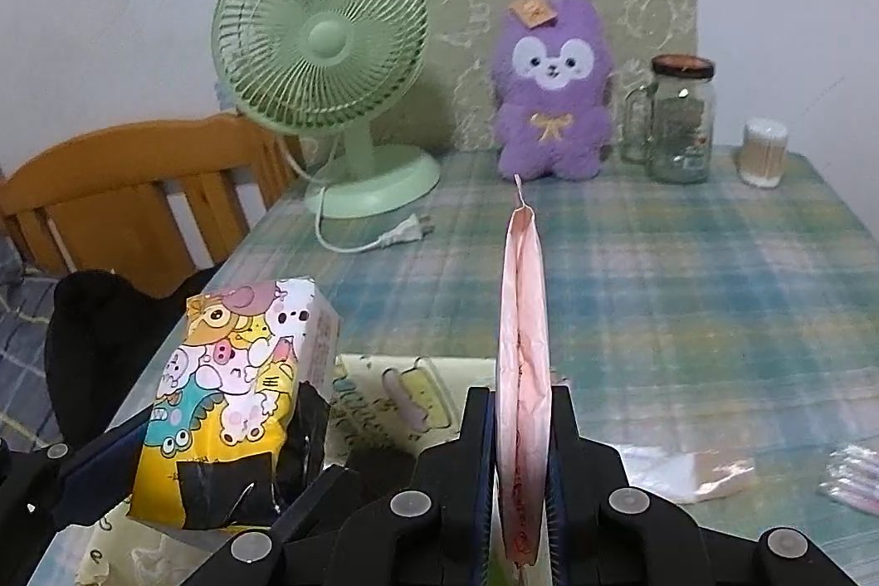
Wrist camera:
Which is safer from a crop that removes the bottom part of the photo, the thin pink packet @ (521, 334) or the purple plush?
The purple plush.
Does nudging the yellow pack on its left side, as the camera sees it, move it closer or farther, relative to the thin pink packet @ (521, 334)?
Closer.
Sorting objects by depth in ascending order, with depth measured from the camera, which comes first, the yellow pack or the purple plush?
The yellow pack.
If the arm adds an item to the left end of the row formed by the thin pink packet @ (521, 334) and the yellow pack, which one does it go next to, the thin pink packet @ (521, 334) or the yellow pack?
The yellow pack.
